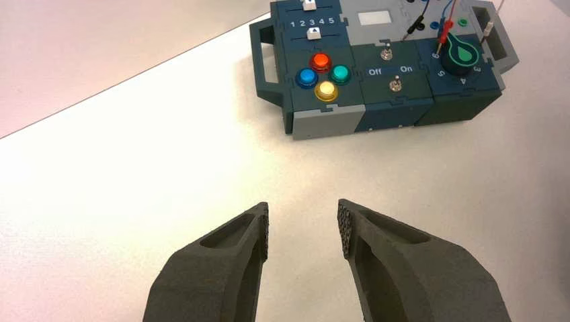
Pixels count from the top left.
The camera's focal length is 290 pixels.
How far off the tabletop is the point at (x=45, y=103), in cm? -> 3.2 cm
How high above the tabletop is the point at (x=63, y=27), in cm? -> 13.2 cm
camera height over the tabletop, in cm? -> 44.3 cm
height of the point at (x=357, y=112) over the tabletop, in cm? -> 8.5 cm
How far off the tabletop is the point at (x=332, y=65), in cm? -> 8.7 cm
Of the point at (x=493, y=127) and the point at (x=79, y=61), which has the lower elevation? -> the point at (x=493, y=127)
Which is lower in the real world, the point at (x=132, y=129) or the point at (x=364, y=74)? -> the point at (x=132, y=129)
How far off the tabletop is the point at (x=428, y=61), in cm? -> 8.7 cm
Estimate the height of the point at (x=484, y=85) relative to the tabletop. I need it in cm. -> 8.8 cm
